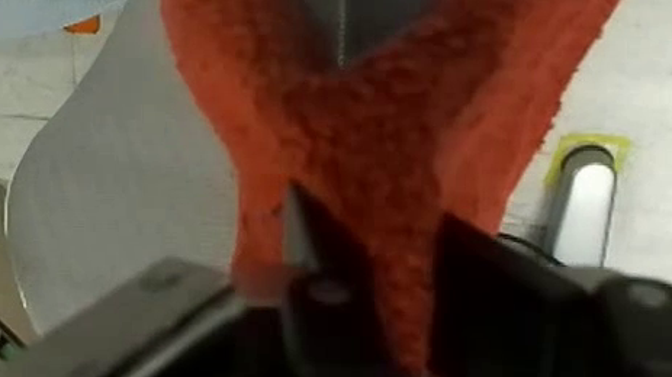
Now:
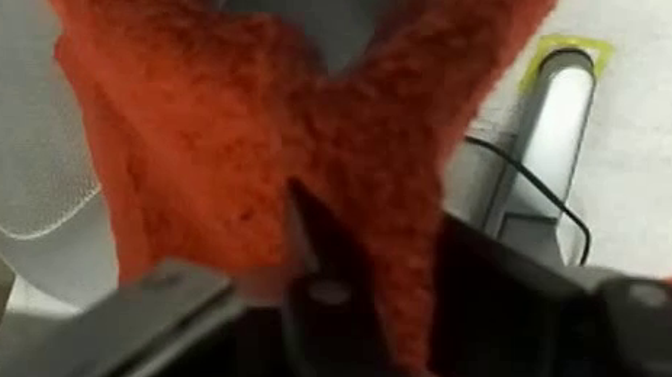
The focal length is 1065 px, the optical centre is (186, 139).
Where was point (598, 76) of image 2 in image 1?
[619, 169]
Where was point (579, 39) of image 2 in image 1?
[598, 137]
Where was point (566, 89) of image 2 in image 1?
[589, 183]
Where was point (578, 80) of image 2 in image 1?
[600, 174]
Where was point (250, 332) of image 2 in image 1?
on the gripper
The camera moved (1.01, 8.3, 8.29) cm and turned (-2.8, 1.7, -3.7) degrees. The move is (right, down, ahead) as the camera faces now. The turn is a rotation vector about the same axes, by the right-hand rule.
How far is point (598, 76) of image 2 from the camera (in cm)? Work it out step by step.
In image 1: (619, 169)
Lens distortion: small
Without the rotation = (619, 169) rotated by (2.8, -1.7, 3.7) degrees = (581, 143)
Shift in y = 143 - 76 = 67 px
Pixels from centre = 143 - 139 = 4 px
Depth = (focal length * move down - pixels from centre * move ahead) / shift = (1065 * 8.3 - 4 * 8.29) / 67 = (8839.5 - 33.16) / 67 = 8806.34 / 67 = 131.4 cm
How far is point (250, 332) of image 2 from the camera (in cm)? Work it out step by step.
In image 1: it moves with the camera, so can't triangulate
Depth: about 12.2 cm
